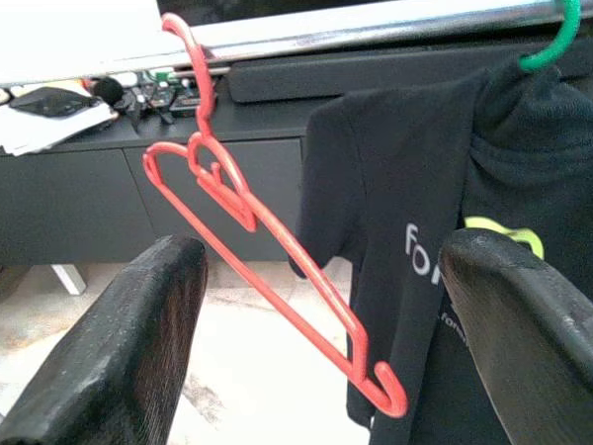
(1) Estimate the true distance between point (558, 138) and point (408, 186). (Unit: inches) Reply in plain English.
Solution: The straight-line distance between point (558, 138) and point (408, 186) is 4.7 inches.
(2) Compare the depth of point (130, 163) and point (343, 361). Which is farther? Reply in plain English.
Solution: Between point (130, 163) and point (343, 361), the object deeper in the scene is point (130, 163).
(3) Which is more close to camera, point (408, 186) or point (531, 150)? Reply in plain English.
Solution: For point (408, 186) versus point (531, 150), closer to the camera is point (531, 150).
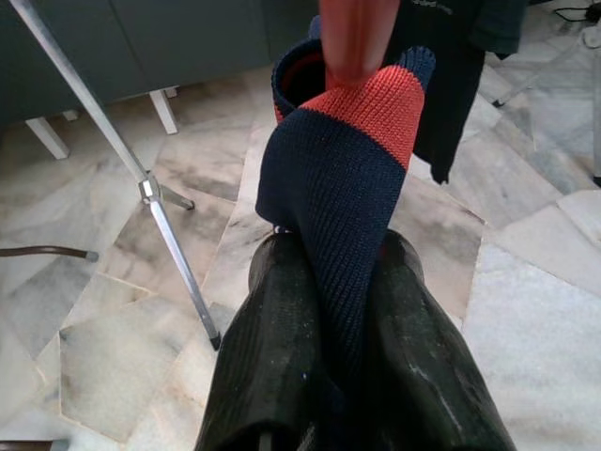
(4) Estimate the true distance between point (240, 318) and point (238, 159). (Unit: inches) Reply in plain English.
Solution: The straight-line distance between point (240, 318) and point (238, 159) is 47.5 inches.
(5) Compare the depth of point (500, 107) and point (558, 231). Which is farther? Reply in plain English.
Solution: Between point (500, 107) and point (558, 231), the object deeper in the scene is point (500, 107).
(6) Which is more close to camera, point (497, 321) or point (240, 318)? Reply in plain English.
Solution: For point (497, 321) versus point (240, 318), closer to the camera is point (240, 318).
